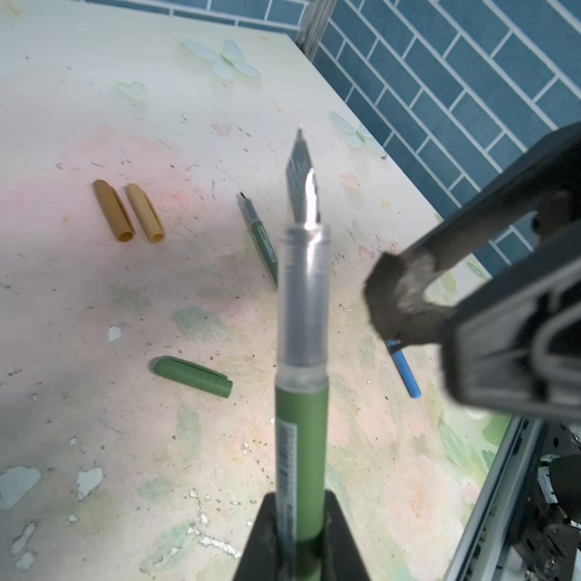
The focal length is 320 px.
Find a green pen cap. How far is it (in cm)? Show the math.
Pixel: (172, 368)
Opposite edges: (156, 362), (231, 388)
Apparent size = sqrt((231 - 156)^2 + (388 - 362)^2) = 79 px
Physical size: about 5.9 cm
Depth = focal length * physical size / apparent size = 320 * 5.9 / 79 = 23.9 cm
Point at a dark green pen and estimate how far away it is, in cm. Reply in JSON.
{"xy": [259, 233], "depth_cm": 35.1}
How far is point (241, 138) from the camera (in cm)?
42.3
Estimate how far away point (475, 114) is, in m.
0.545
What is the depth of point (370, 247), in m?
0.441
